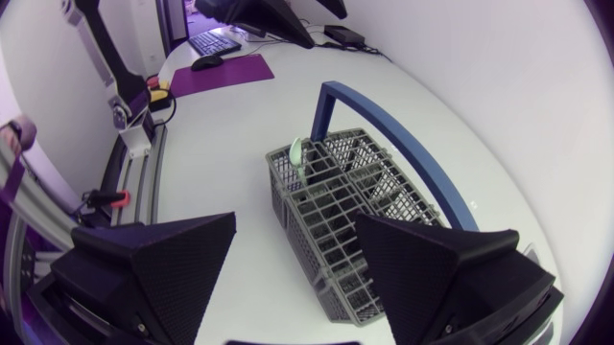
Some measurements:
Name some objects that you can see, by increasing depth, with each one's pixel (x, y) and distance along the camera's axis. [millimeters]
computer monitor: [276, 17], 153 mm
gray plastic cutlery basket: [347, 173], 245 mm
light green spoon: [295, 150], 246 mm
black computer mouse: [203, 62], 677 mm
purple mouse pad: [249, 68], 697 mm
black keyboard: [207, 43], 862 mm
black power adapter: [345, 36], 900 mm

